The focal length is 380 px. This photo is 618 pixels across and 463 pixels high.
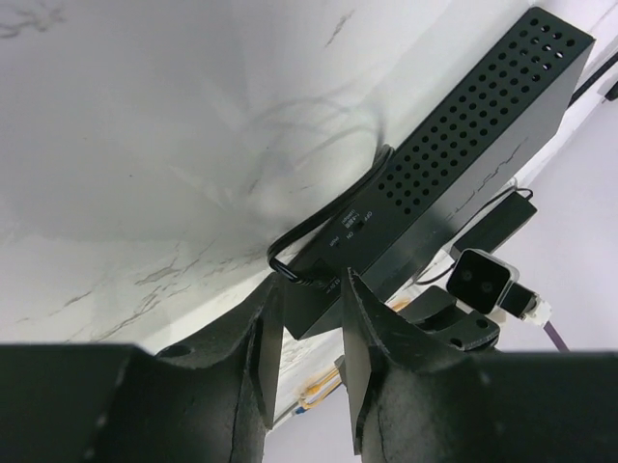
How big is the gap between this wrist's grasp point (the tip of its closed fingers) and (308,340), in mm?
198

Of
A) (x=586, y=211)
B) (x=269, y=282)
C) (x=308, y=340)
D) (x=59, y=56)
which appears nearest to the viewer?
(x=59, y=56)

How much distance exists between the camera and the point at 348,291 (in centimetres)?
12.8

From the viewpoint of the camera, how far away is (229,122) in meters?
0.086

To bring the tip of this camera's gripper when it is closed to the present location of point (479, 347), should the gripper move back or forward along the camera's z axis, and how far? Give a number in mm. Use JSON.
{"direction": "forward", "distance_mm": 92}

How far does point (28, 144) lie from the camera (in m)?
0.061

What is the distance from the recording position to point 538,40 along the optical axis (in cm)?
13.3

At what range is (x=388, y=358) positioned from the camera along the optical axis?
0.069 meters

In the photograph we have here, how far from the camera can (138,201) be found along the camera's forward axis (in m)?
0.086

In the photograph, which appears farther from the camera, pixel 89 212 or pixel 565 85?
pixel 565 85

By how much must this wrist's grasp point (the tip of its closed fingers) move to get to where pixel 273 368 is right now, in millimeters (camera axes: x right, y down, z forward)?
(-11, 24, -32)

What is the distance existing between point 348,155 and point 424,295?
18.0 centimetres

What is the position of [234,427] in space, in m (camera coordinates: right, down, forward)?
(-0.014, 0.034, 0.065)

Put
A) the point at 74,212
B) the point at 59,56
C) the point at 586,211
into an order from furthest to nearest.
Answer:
the point at 586,211, the point at 74,212, the point at 59,56

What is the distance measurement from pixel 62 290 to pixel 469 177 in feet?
0.475

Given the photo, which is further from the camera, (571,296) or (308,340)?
(571,296)

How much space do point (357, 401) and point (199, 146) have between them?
7.4 centimetres

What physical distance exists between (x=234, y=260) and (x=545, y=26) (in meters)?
0.139

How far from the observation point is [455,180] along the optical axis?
142 millimetres

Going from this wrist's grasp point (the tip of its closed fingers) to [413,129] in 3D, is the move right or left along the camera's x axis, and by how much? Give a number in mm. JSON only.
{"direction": "right", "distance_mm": 42}

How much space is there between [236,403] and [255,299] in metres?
0.049

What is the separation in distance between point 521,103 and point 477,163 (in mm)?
25

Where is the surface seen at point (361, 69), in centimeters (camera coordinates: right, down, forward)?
(1.3, -4.5, 10.3)

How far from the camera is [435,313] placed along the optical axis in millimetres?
268

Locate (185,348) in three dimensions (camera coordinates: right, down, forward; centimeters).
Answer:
(-2.6, 2.3, 7.6)

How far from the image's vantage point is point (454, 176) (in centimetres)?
14.2

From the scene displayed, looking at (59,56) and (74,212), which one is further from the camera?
(74,212)
